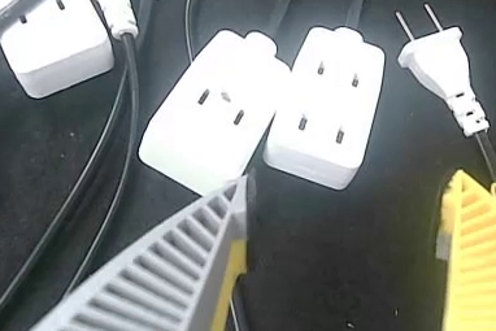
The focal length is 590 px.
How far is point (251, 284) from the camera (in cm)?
17.8
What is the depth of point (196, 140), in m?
0.17
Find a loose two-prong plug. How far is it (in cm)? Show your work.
Position in the image: (439, 68)
Opposite edges: (417, 79), (469, 64)
Span in pixels = √((469 − 417)² + (79 − 64)²) = 54 px
Real span ≈ 1.9 cm
Depth = focal length × real span ÷ span in pixels = 590 × 1.9 ÷ 54 = 20.8 cm
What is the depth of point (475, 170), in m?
0.21
